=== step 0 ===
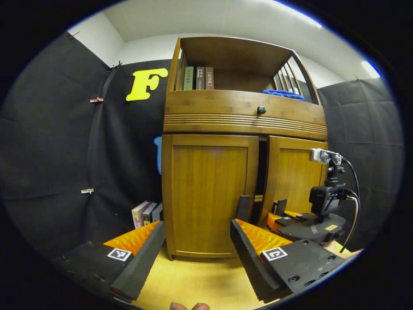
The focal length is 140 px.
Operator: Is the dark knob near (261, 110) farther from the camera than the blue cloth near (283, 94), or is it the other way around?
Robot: The blue cloth
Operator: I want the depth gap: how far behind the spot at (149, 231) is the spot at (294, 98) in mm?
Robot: 320 mm
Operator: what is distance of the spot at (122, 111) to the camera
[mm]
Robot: 788 mm
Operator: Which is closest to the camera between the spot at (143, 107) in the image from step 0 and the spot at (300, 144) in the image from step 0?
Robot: The spot at (300, 144) in the image from step 0
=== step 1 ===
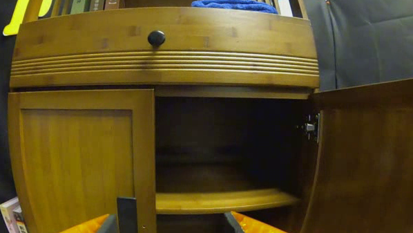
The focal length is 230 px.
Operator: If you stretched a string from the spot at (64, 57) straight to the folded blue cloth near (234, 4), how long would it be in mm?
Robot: 370 mm
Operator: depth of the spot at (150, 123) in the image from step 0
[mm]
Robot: 815 mm
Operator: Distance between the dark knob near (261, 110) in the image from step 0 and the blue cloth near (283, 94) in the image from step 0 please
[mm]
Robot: 231 mm
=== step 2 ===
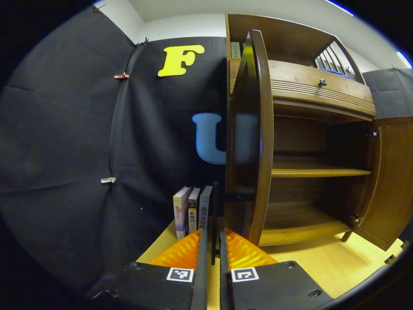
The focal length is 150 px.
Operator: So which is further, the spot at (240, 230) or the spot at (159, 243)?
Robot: The spot at (159, 243)
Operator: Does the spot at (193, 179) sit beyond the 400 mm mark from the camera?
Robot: Yes
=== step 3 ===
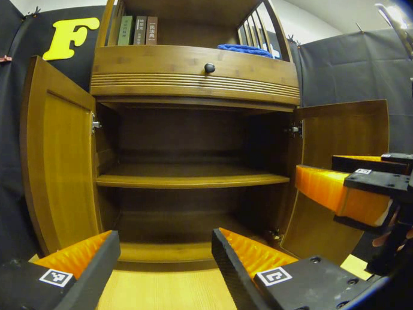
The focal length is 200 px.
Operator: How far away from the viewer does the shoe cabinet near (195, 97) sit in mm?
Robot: 437 mm
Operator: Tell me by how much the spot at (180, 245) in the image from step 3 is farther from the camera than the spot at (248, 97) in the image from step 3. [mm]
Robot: 163 mm
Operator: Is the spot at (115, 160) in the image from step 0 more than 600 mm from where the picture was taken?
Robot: Yes
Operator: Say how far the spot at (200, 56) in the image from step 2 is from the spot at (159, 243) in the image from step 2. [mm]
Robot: 1211 mm
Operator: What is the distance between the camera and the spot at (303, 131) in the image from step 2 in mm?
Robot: 677 mm
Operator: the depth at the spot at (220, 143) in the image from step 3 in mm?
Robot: 846 mm
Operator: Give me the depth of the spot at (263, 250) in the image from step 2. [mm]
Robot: 466 mm
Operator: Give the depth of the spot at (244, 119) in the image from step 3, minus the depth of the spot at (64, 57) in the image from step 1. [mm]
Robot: 558 mm
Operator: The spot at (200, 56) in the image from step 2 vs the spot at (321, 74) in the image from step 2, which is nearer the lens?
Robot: The spot at (321, 74) in the image from step 2
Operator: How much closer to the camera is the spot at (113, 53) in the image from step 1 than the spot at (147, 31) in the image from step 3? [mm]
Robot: 253 mm
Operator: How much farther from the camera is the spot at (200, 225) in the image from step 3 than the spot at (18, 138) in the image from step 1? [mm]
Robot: 500 mm
